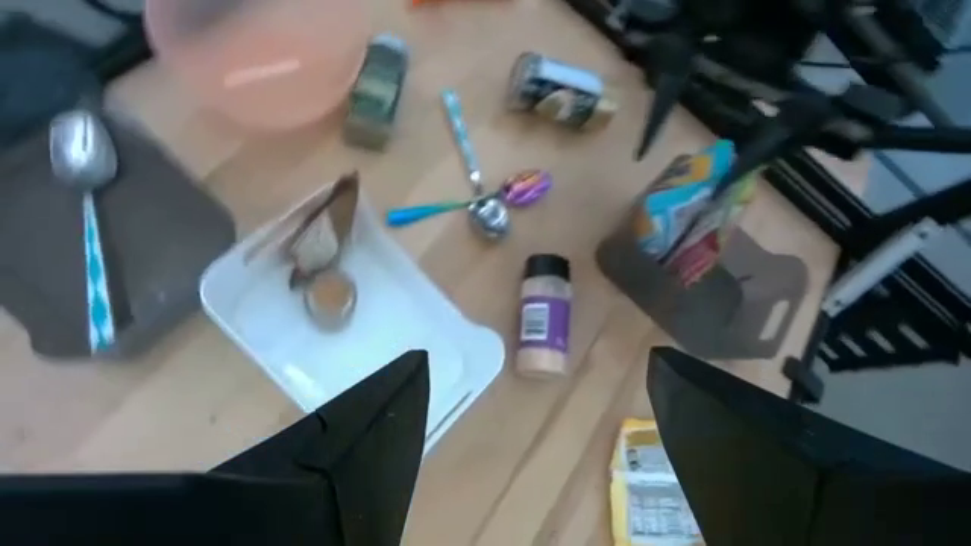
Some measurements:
Per the wrist feed, pointing the jaws at the silver spoon at (82, 146) needs a move up.
The depth of the tray at (314, 361) is 0.407 m.
The side-to-side move that centers the gripper on the tray at (314, 361) is 0.156 m to the left.
The silver spoon at (82, 146) appears at a camera distance of 0.379 m.
For the fingers to line up with the silver spoon at (82, 146), the hand should shift 0.328 m to the left.
